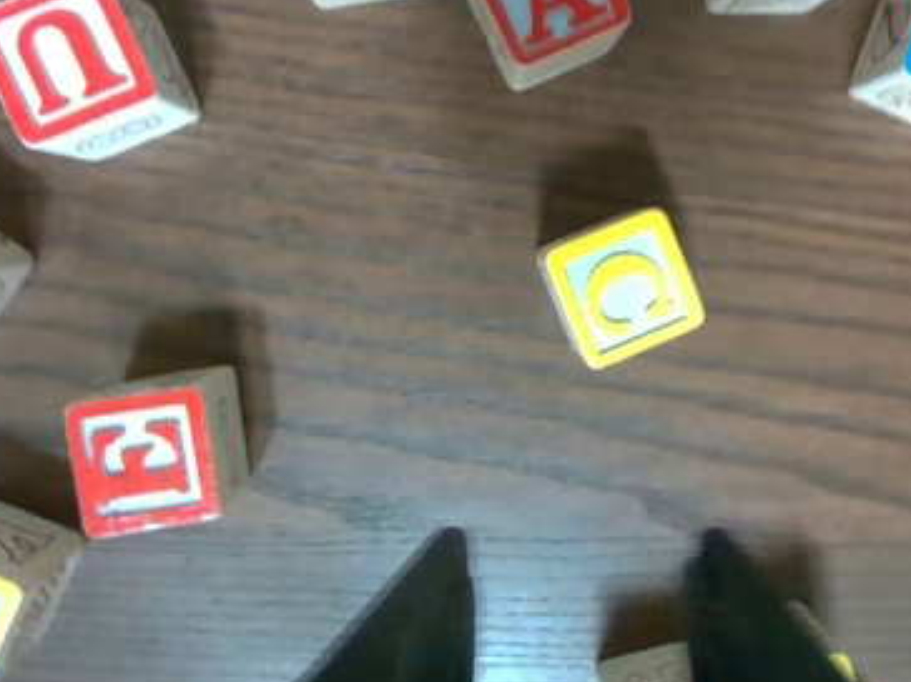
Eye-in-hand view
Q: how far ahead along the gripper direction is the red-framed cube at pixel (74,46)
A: Counting only the direction the gripper points, the red-framed cube at pixel (74,46) is ahead of the jaw tips by 10.4 centimetres.
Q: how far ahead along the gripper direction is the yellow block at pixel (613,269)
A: Counting only the direction the gripper points, the yellow block at pixel (613,269) is ahead of the jaw tips by 9.8 centimetres.
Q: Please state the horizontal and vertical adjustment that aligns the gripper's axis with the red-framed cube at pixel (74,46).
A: To center the red-framed cube at pixel (74,46) on the tool axis, the gripper moves 10.4 centimetres left and 4.3 centimetres up.
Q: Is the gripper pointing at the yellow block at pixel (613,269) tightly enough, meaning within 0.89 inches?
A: yep
